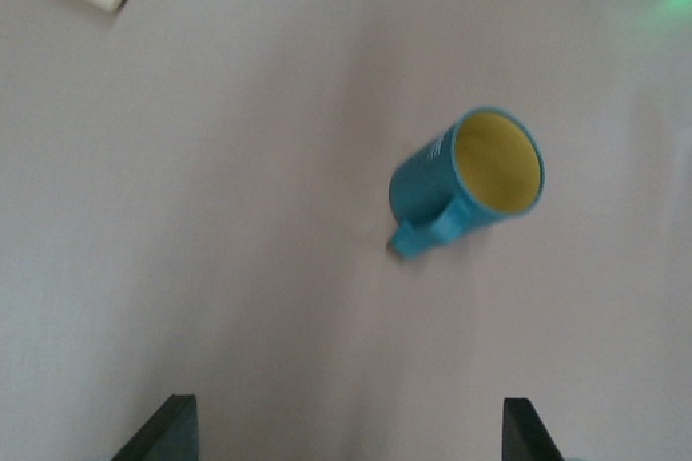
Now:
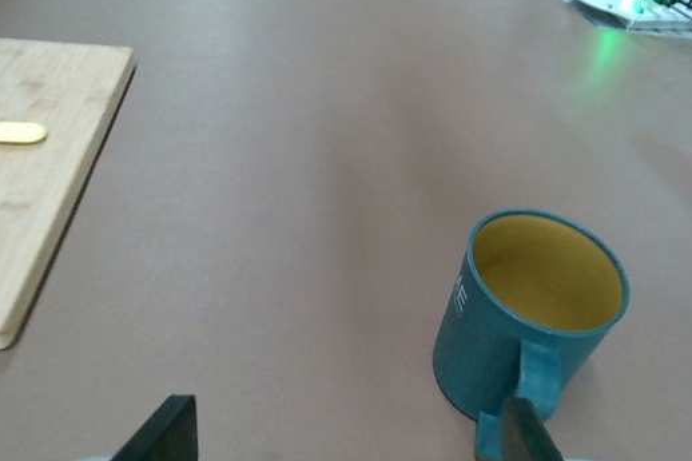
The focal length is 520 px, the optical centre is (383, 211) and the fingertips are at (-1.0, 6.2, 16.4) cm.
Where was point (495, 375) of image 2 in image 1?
[427, 206]
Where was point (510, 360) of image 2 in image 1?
[442, 202]
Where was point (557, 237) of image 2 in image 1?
[518, 142]
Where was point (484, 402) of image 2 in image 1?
[409, 215]
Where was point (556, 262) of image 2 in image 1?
[508, 158]
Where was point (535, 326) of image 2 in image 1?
[466, 191]
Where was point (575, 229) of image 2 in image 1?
[532, 144]
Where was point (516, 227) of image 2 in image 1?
[497, 123]
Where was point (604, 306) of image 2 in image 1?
[517, 202]
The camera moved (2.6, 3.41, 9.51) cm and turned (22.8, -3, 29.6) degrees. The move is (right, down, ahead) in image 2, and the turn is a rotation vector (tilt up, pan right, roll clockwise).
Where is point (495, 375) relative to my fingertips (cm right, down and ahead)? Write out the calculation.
Match in image 1: (427, 206)
Lens distortion: small
With the camera's turn undone = (427, 206) rotated by (-22.8, 3, -29.6) degrees = (504, 383)
Shift in x = 504 - 495 = 9 px, too small to triangulate
Depth by eye: about 25.1 cm
Right of the camera = (x - centre x) * depth / focal length = (495 - 383) * 25.1 / 520 = 5.4 cm
Down from the camera = (y - centre y) * depth / focal length = (375 - 211) * 25.1 / 520 = 7.9 cm
From the fingertips = (right, down, depth) - fingertips = (5.4, 7.9, 25.1) - (-1.0, 6.2, 16.4) = (6.4, 1.7, 8.7) cm
Between the fingers? no
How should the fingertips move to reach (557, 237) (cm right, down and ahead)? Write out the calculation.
Match in image 1: (518, 142)
Lens distortion: small
With the camera's turn undone = (518, 142) rotated by (-22.8, 3, -29.6) degrees = (547, 277)
Shift in y = 277 - 237 = 40 px
Pixels from centre = 277 - 211 = 66 px
Depth = (focal length * move down - pixels from centre * move ahead) / shift = (520 * 3.41 - 66 * 9.51) / 40 = (1773.2 - 627.66) / 40 = 1145.54 / 40 = 28.6 cm
Right of the camera = (x - centre x) * depth / focal length = (557 - 383) * 28.6 / 520 = 9.6 cm
Down from the camera = (y - centre y) * depth / focal length = (237 - 211) * 28.6 / 520 = 1.4 cm
From the fingertips = (right, down, depth) - fingertips = (9.6, 1.4, 28.6) - (-1.0, 6.2, 16.4) = (10.6, -4.8, 12.2) cm
Between the fingers? no
